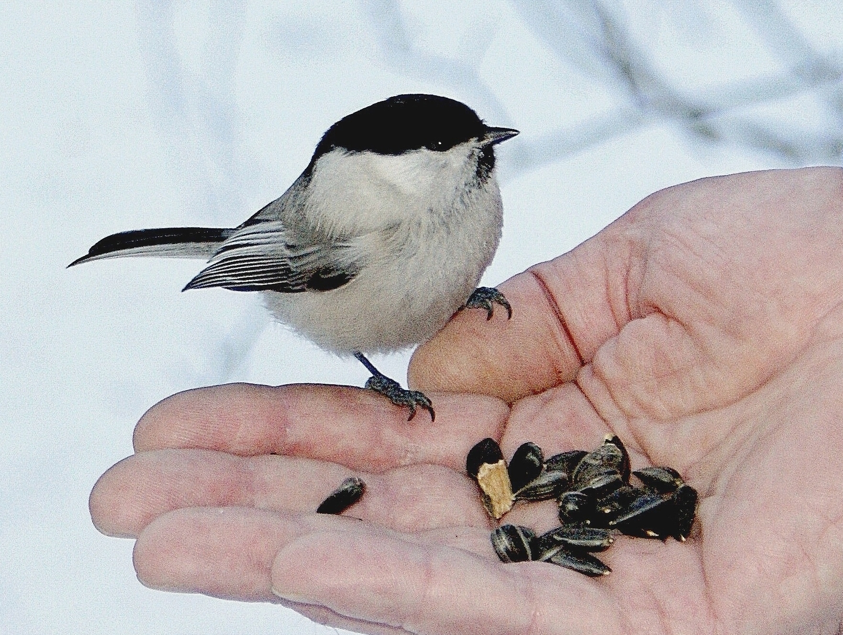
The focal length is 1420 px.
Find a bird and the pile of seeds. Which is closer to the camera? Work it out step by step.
Bird: at (361, 235), depth ≈ 29.8 cm
Pile of seeds: at (580, 501), depth ≈ 25.9 cm
Compare the depths: 25.9 < 29.8
Answer: pile of seeds
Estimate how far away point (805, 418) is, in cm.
24.1
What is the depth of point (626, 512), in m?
0.256
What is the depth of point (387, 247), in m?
0.294
